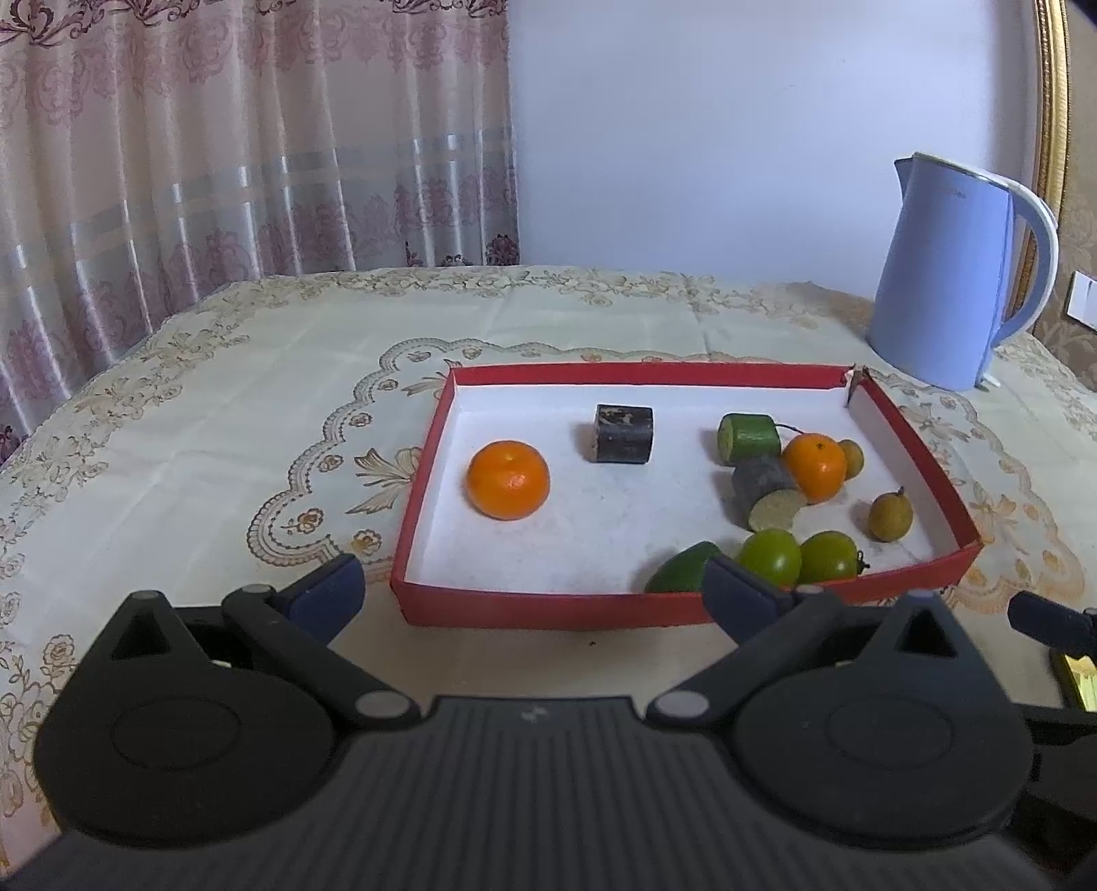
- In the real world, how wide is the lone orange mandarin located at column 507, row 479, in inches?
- 1.8 in or so.
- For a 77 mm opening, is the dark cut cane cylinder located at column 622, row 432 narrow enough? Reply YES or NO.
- YES.
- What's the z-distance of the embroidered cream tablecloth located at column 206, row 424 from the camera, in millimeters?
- 361 mm, roughly.
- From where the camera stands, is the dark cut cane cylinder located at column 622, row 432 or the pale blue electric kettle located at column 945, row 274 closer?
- The dark cut cane cylinder.
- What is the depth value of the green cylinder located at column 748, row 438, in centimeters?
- 28.5 cm from the camera.
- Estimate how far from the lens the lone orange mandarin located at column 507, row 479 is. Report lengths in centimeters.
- Roughly 26.0 cm from the viewpoint.
